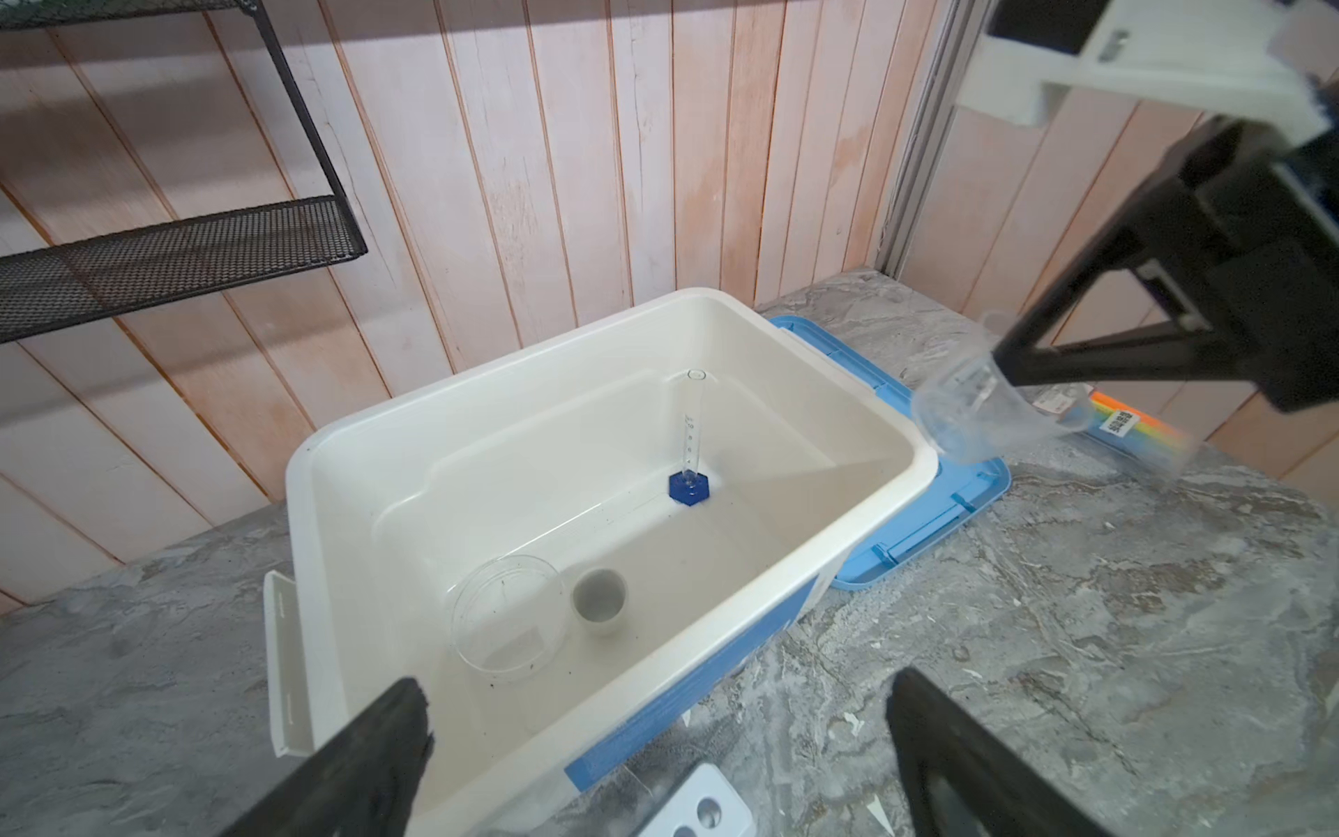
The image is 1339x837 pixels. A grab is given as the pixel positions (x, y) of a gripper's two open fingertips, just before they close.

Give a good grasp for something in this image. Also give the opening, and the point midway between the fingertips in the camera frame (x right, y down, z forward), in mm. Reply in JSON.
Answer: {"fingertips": [[597, 561], [624, 670]], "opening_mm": 90, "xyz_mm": [-37, 135, 377]}

